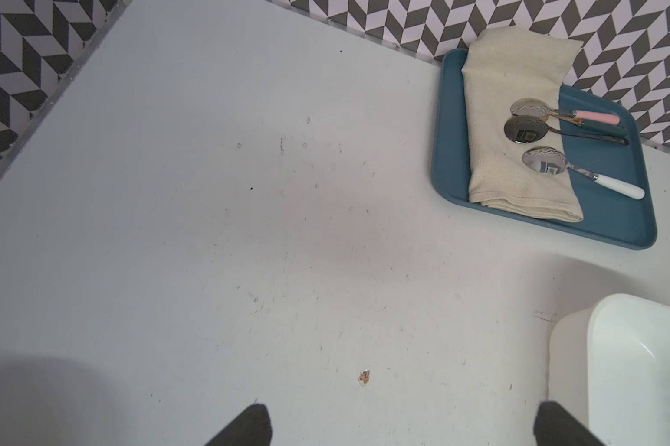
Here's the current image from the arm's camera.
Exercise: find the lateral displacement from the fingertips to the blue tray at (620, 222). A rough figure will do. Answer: 0.32 m to the right.
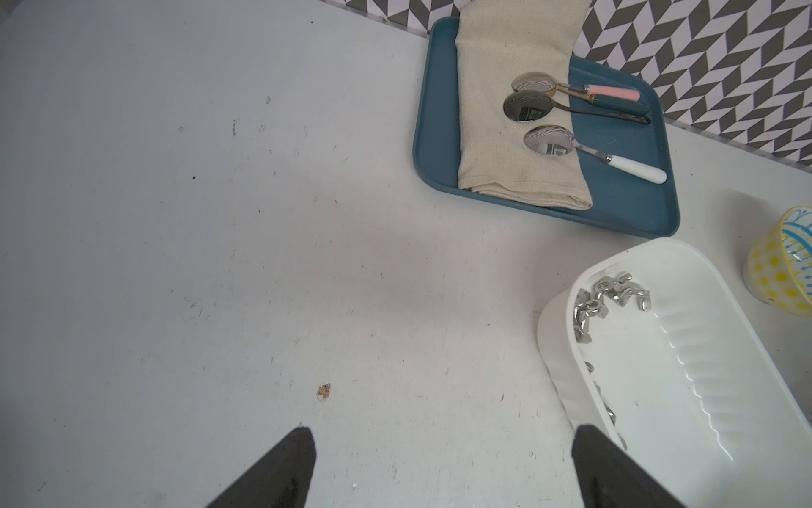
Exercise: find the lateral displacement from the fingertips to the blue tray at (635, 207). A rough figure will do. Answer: 0.25 m to the right.
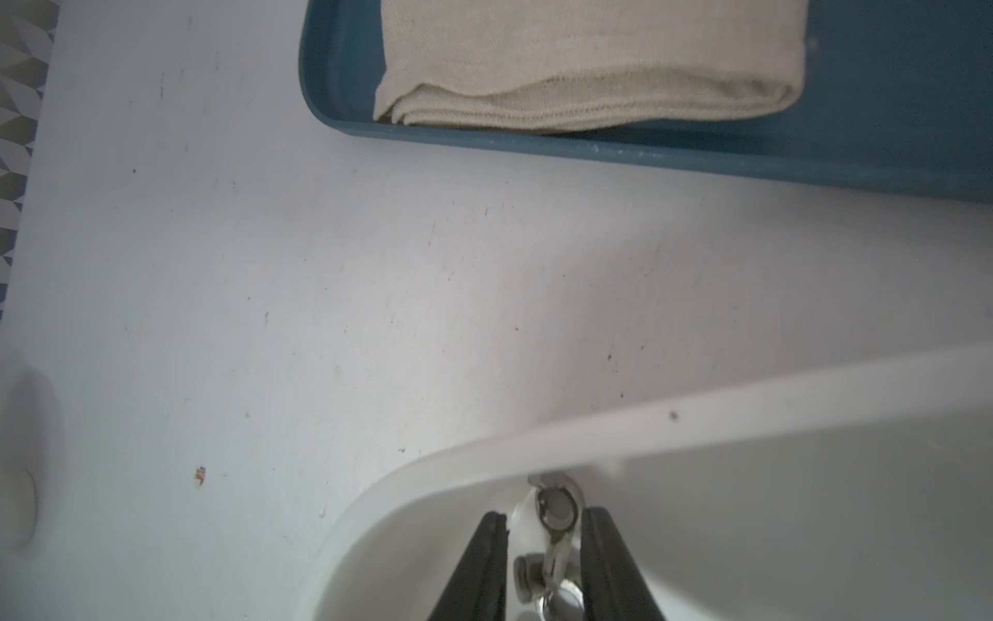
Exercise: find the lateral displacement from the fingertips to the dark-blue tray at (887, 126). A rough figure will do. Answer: 0.09 m to the right.
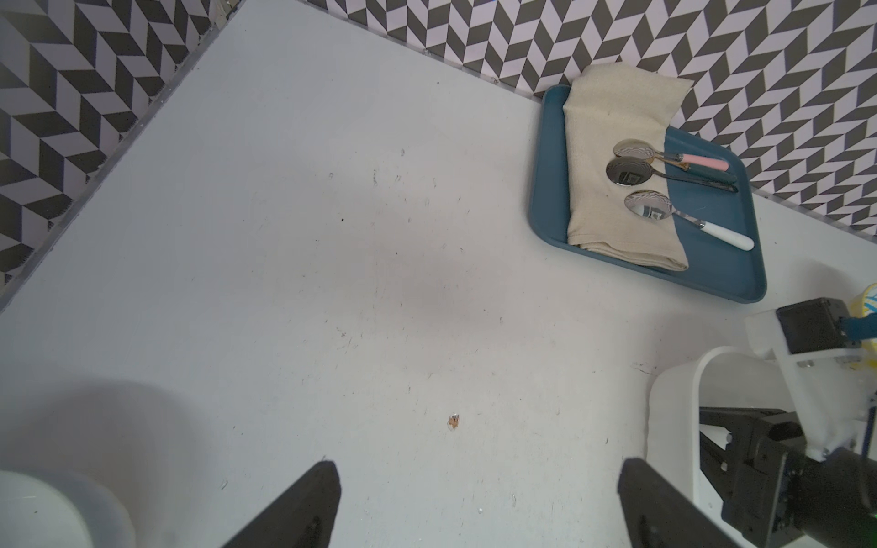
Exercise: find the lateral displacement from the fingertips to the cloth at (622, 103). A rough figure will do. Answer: 0.21 m to the right.
